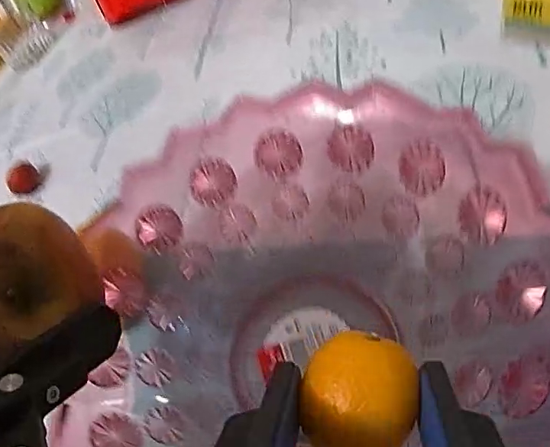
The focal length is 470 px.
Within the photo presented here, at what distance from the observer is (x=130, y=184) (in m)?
0.27

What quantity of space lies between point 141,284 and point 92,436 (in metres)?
0.09

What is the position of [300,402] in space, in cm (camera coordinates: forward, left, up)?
(10.4, -0.5, -4.2)

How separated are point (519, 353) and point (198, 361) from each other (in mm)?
175

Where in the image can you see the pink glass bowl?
[357, 124]

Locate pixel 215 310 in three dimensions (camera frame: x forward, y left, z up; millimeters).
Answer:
(277, 37, -52)

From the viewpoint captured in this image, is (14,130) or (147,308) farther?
(14,130)

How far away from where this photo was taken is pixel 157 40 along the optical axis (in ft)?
1.59

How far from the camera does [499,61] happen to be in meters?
0.31

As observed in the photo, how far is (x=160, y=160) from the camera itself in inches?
10.82

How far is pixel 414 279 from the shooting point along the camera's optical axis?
23.9 cm

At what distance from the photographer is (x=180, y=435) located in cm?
23.0

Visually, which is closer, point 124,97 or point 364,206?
point 364,206

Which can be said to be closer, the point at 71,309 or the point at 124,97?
the point at 71,309

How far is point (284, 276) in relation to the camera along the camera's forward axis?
0.904 feet

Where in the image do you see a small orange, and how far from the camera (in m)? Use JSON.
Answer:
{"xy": [360, 395], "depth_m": 0.098}

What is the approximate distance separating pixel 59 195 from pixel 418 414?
0.39 m

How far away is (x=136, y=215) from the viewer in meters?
0.27

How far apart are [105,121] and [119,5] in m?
0.18
